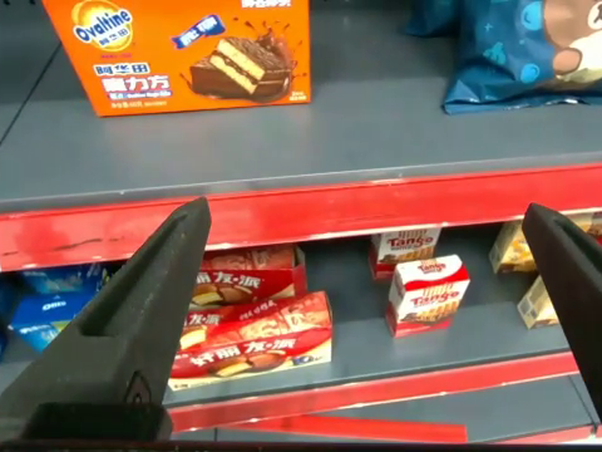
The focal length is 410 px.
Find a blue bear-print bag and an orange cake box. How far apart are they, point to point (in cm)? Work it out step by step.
Blue bear-print bag: pixel (557, 50), depth ≈ 30.4 cm
Orange cake box: pixel (179, 50), depth ≈ 29.3 cm
Difference in the image plane ≈ 27.7 cm
Depth difference = 30.4 - 29.3 = 1.1 cm
Distance = √(difference in the image plane² + depth difference²) = √(27.7² + 1.1²) = 27.7 cm
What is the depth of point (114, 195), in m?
0.270
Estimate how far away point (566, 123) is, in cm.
32.6
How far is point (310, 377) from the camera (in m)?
0.567
